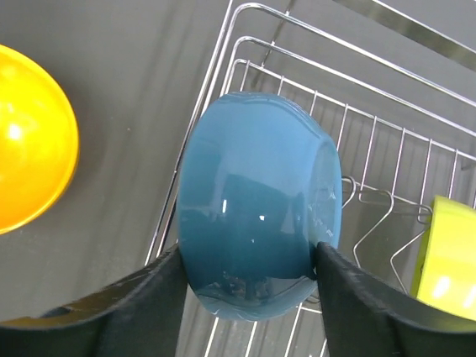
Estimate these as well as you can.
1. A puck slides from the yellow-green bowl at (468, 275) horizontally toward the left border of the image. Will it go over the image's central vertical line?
yes
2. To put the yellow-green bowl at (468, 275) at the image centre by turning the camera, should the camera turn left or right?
right
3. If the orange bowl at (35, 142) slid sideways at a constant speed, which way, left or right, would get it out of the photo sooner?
left
